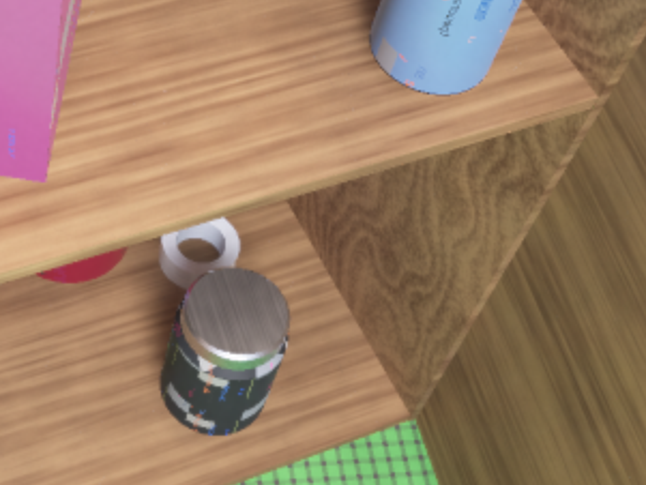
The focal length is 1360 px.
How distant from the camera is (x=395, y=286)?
0.820 m

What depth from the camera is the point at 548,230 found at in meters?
0.671

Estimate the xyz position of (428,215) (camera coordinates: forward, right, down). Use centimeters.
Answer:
(76.3, 5.7, -1.5)

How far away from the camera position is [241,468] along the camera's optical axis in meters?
0.805

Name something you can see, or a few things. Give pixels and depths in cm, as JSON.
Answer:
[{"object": "jar", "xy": [224, 350], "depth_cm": 73.7}]

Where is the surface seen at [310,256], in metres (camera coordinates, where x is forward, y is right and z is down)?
(0.901, -0.009, 0.009)

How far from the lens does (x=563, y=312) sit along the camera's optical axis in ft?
2.190

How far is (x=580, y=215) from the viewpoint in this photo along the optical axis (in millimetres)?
641

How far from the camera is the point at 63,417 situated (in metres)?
0.797

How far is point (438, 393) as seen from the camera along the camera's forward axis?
817mm

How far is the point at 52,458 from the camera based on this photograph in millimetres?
782
